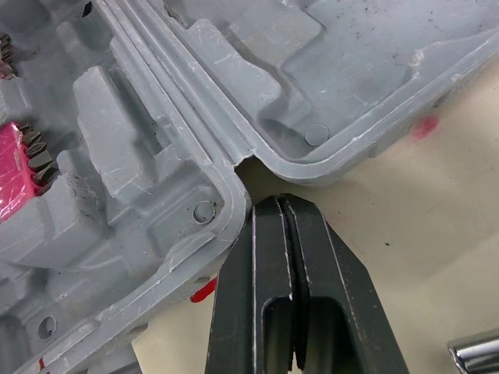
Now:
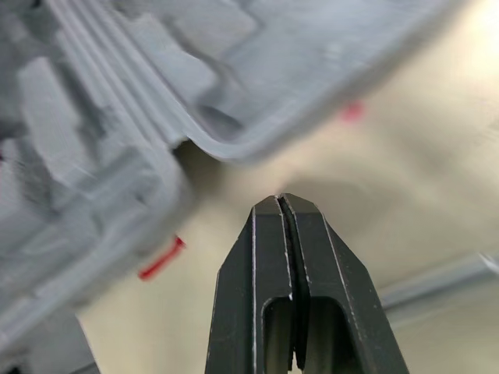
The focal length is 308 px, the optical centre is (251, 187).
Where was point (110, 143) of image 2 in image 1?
[166, 157]
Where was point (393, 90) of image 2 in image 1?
[482, 101]
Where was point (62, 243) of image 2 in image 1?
[118, 260]
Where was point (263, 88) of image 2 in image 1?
[330, 99]
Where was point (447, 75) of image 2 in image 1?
out of view
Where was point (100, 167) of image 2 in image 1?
[156, 183]
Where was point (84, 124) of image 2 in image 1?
[140, 137]
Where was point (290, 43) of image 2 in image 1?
[358, 49]
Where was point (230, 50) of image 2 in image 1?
[291, 57]
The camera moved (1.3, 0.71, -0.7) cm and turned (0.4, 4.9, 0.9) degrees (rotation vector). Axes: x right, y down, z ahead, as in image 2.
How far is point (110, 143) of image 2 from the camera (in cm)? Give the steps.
Match in image 1: (166, 157)
Lens distortion: small
Corrected for the turn = (166, 157) rotated by (-0.4, -4.9, -0.9) degrees = (136, 160)
Shift in x = 136 - 110 = 26 px
Pixels from centre = 136 - 251 = -115 px
Depth = (focal length × move right - pixels from centre × move ahead) / shift = (308 × 1.3 - (-115) × (-0.7)) / 26 = (400.4 - 80.5) / 26 = 319.9 / 26 = 12.3 cm
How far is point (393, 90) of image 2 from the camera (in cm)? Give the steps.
Match in image 1: (482, 101)
Lens distortion: small
Corrected for the turn = (482, 101) rotated by (-0.4, -4.9, -0.9) degrees = (442, 105)
Shift in x = 442 - 393 = 49 px
Pixels from centre = 442 - 251 = 191 px
Depth = (focal length × move right - pixels from centre × move ahead) / shift = (308 × 1.3 - 191 × (-0.7)) / 49 = (400.4 - (-133.7)) / 49 = 534.1 / 49 = 10.9 cm
